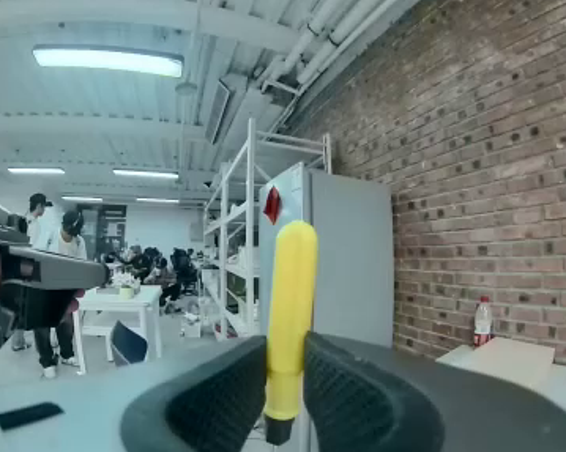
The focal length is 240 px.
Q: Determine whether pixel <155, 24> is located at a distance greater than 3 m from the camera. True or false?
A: false
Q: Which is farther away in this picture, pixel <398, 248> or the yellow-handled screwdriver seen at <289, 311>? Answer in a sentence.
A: In this photo, of pixel <398, 248> and the yellow-handled screwdriver seen at <289, 311>, the more distant one is pixel <398, 248>.
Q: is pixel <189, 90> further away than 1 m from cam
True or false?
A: true
